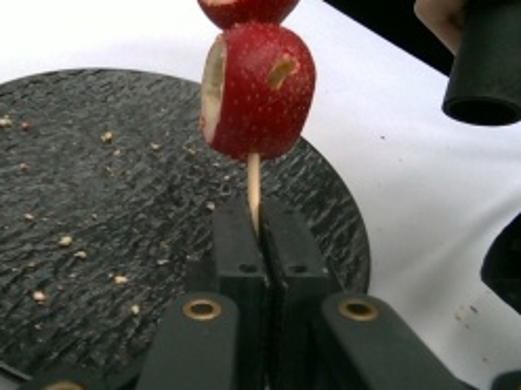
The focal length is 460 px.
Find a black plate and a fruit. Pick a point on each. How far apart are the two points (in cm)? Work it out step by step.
Black plate: at (17, 177), depth ≈ 20.8 cm
Fruit: at (259, 74), depth ≈ 8.0 cm
Gap across the image ≈ 9.6 cm
Depth gap = 20.8 - 8.0 = 12.8 cm
Straight-line distance = √(gap across the image² + depth gap²) = √(9.6² + 12.8²) = 16.0 cm
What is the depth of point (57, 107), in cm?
24.6
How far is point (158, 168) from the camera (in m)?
0.24
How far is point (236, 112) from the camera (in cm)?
8.3
